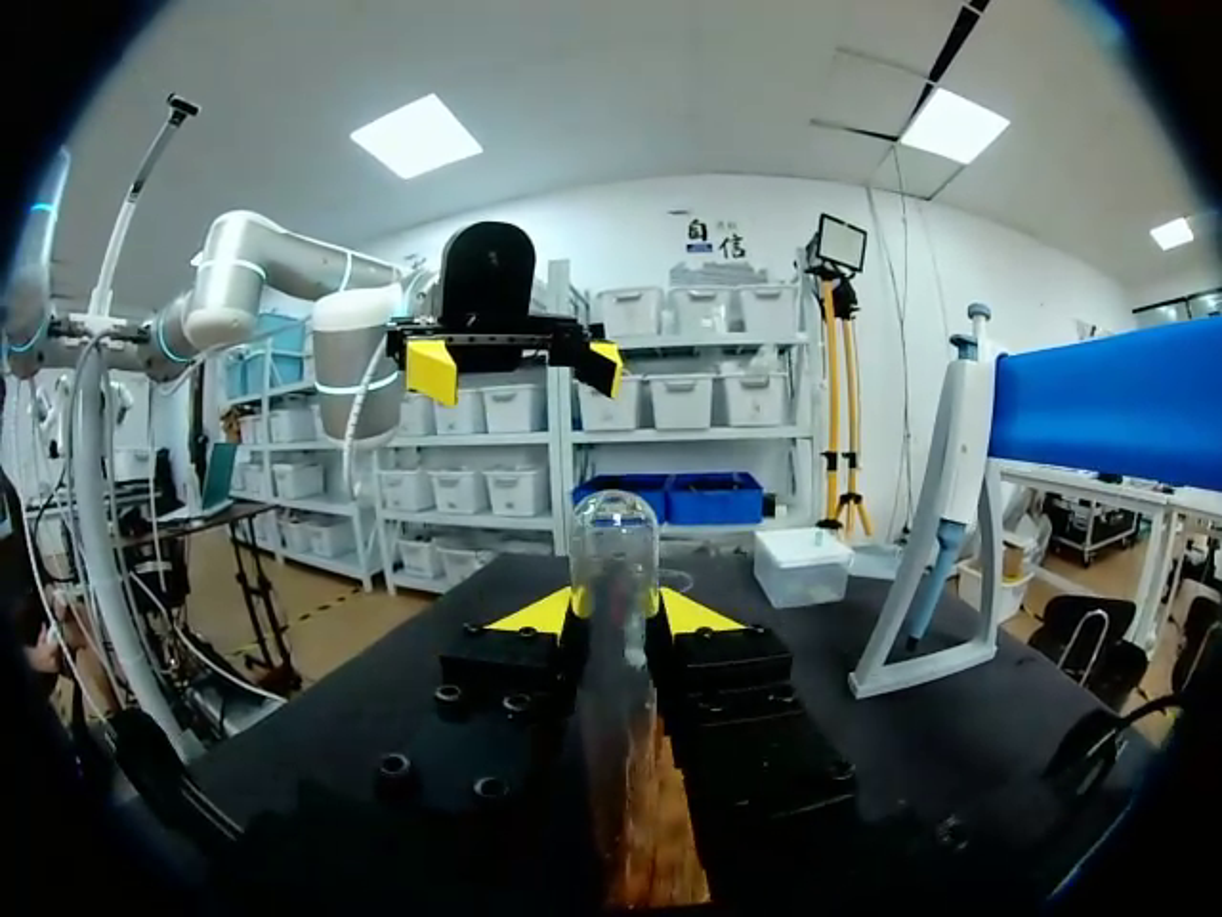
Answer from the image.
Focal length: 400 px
### I'm wondering whether the white box at (680, 396) is less wide than 0.5 m.
Yes

### Let me know the depth of the white box at (680, 396). Roughly is fine.
About 1.7 m

